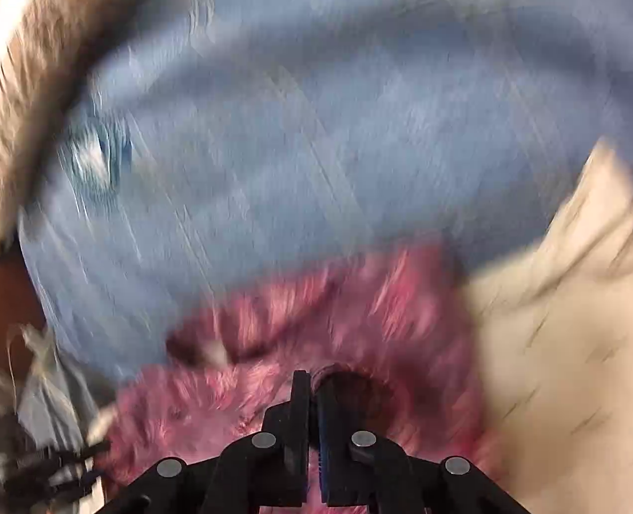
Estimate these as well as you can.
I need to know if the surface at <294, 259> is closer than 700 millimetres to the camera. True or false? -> True.
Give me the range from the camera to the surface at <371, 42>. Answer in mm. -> It's 167 millimetres away.
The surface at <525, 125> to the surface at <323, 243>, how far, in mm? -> Straight line: 183 millimetres.
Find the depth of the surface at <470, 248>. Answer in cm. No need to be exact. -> It's about 21 centimetres away.
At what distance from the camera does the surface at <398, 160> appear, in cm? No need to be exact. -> Approximately 21 centimetres.
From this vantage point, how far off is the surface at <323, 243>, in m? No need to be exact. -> 0.25 metres from the camera.
